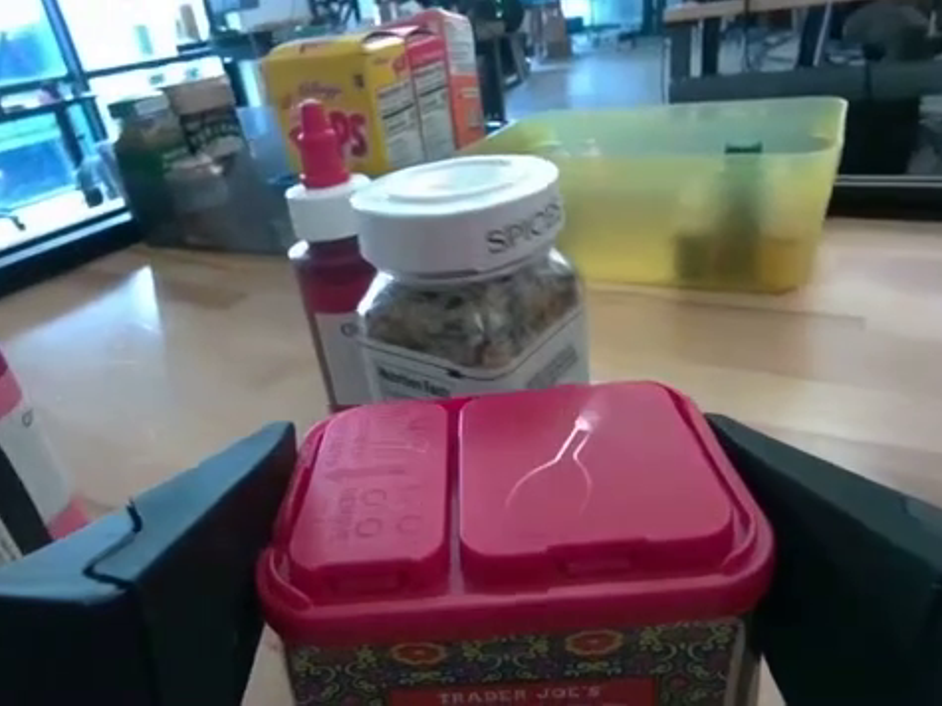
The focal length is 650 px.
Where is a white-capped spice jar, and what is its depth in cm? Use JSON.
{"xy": [472, 306], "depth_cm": 13.1}
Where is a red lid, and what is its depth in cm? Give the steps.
Position in the image: (538, 510)
Edges: (276, 532), (749, 494)
Apparent size = √((749 - 276)² + (532 - 494)²) = 475 px
True size ≈ 5.9 cm
Depth = focal length · true size / apparent size = 650 · 5.9 / 475 = 8.1 cm
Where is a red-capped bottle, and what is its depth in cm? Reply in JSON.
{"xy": [336, 272], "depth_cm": 20.5}
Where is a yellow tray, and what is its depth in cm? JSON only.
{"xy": [697, 179], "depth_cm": 29.0}
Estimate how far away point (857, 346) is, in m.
0.238
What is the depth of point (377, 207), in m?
0.132
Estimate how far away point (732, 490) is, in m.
0.079
